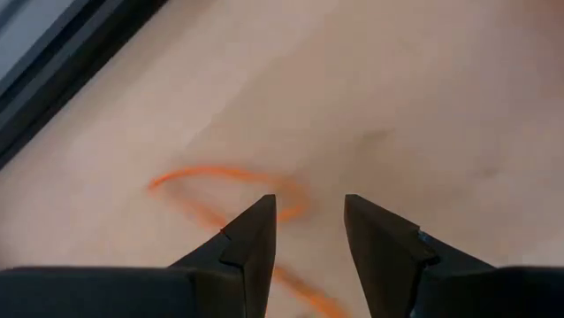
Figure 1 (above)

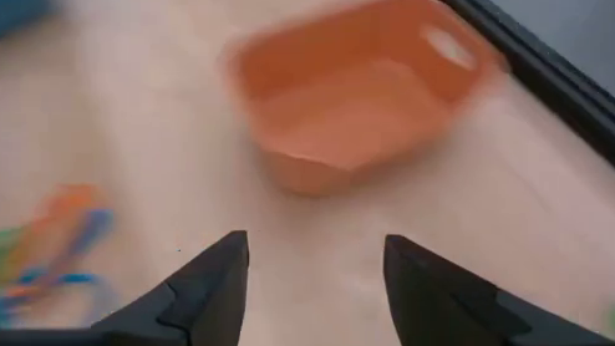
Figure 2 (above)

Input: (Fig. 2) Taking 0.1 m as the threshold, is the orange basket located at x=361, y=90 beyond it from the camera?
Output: Yes.
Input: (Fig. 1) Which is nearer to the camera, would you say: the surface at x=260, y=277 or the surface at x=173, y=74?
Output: The surface at x=260, y=277.
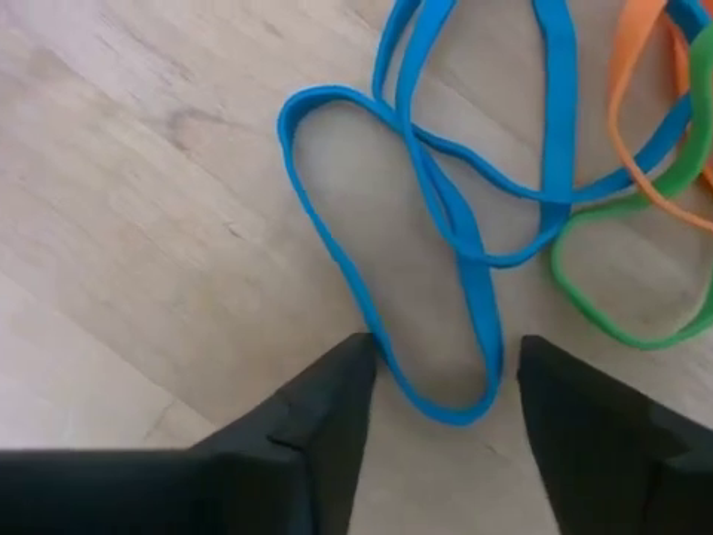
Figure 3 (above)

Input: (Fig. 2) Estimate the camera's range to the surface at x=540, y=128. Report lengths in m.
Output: 0.295 m.
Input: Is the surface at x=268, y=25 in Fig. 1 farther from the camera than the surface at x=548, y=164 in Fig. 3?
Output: Yes.
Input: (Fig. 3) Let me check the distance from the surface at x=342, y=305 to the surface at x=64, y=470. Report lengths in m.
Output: 0.070 m.
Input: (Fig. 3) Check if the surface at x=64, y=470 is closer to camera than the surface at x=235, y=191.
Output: Yes.
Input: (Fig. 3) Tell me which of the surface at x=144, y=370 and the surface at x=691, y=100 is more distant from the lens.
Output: The surface at x=144, y=370.
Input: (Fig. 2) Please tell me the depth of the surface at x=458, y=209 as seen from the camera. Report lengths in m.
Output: 0.260 m.
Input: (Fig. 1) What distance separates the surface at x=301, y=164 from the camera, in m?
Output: 0.142 m.
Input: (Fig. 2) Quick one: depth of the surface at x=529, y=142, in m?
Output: 0.288 m.
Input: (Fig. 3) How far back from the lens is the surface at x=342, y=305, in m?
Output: 0.104 m.
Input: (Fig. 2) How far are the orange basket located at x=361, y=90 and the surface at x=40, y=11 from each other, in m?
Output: 0.289 m.
